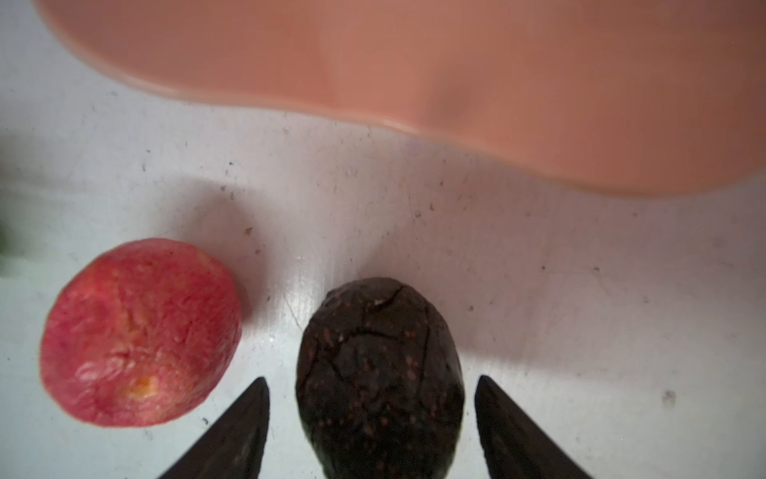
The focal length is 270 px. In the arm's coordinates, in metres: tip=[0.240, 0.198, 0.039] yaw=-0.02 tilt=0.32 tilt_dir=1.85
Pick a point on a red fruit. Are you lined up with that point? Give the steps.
Red fruit: at (142, 335)
Going straight down, the gripper lands at: (374, 392)
Offset right in the picture ≈ -0.071 m
Offset up in the picture ≈ 0.025 m
Picture right, in the arm's axes = (cos(yaw), sin(yaw)) = (cos(-0.02), sin(-0.02)) = (1.000, -0.020)
Picture up, in the arm's axes = (-sin(yaw), cos(yaw)) = (0.020, 1.000)
Move = offset right * picture right + offset up * picture up = -0.071 * (1.000, -0.020) + 0.025 * (0.020, 1.000) = (-0.070, 0.026) m
New position = tip + move = (0.240, 0.198) + (-0.070, 0.026) = (0.170, 0.224) m
Distance to move = sqrt((-0.070)^2 + 0.026^2) = 0.075 m
Lined up (within 0.02 m)? 0.075 >= 0.02, so no
